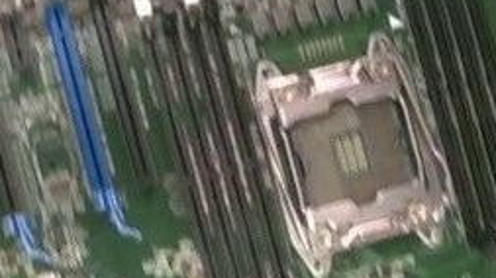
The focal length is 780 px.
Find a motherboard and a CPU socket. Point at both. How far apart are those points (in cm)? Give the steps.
Motherboard: pixel (183, 149), depth: about 35.9 cm
CPU socket: pixel (347, 134), depth: about 36.3 cm
Difference across the image: about 7.8 cm
Depth difference = 36.3 - 35.9 = 0.4 cm
Straight-line distance = sqrt(difference across the image^2 + depth difference^2) = sqrt(7.8^2 + 0.4^2) = 7.8 cm
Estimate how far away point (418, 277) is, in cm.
36.7
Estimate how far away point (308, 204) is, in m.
0.360
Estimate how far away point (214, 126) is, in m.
0.360
